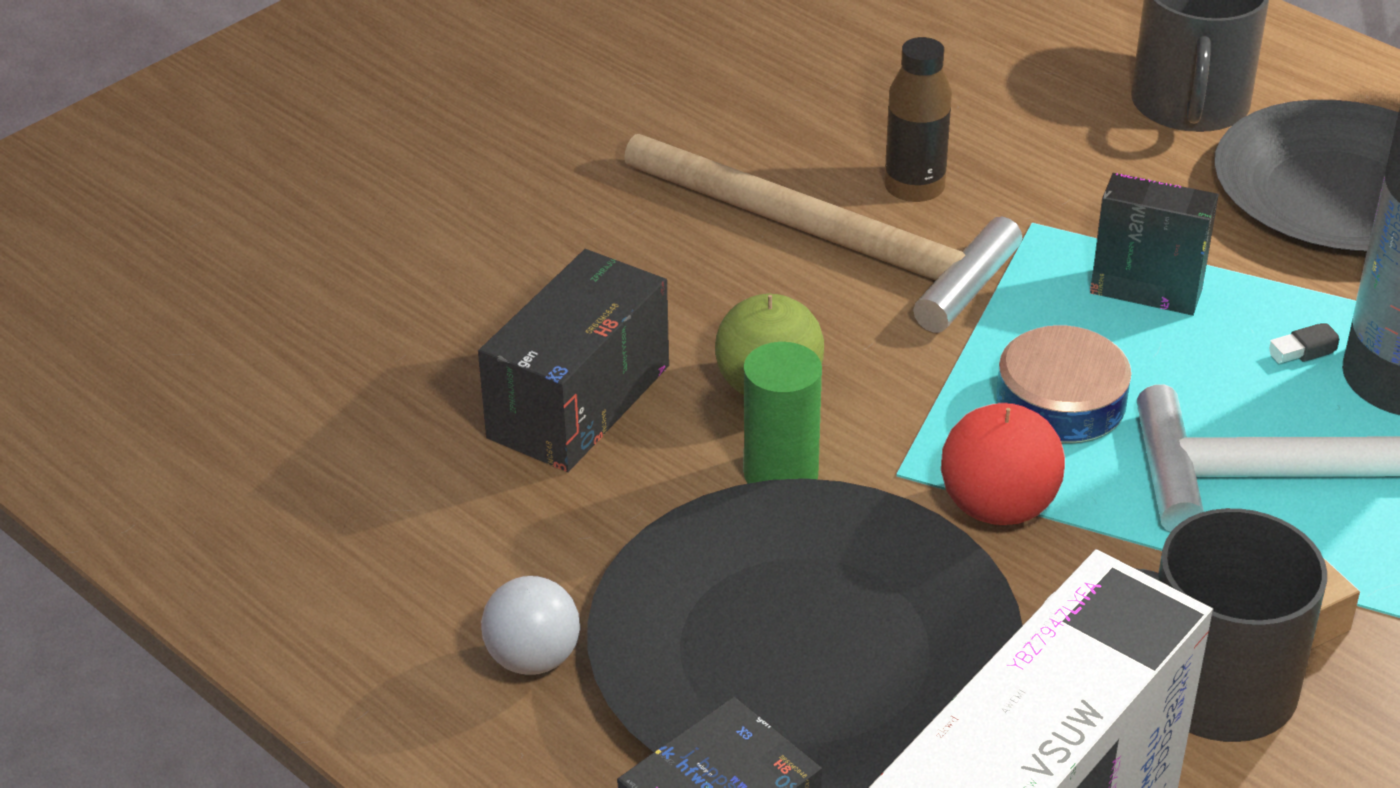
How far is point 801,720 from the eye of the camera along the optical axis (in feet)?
4.324

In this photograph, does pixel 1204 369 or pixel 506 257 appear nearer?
pixel 1204 369

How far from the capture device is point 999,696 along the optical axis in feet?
3.193

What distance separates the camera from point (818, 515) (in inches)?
56.32

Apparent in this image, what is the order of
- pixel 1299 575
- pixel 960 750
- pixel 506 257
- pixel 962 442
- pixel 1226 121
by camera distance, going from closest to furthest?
pixel 960 750
pixel 1299 575
pixel 962 442
pixel 506 257
pixel 1226 121

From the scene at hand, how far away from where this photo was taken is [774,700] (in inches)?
52.34

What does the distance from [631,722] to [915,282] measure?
18.12 inches

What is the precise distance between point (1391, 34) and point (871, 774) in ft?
7.151

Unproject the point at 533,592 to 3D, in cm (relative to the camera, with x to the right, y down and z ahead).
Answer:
(-9.5, 11.3, 132.3)

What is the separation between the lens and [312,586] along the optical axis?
1.408 metres

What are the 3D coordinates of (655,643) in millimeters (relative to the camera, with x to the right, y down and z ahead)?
(-26, 146, 1358)

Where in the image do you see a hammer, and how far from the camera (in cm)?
(1242, 456), 145.1 cm

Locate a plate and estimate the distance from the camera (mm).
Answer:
[799,619], 1377 mm

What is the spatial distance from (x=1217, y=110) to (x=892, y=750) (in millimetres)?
678

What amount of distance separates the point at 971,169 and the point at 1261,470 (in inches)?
14.89

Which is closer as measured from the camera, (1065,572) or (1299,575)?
(1299,575)

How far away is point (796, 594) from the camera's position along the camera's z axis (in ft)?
4.569

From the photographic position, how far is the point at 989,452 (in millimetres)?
1394

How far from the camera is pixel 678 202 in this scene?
1.699m
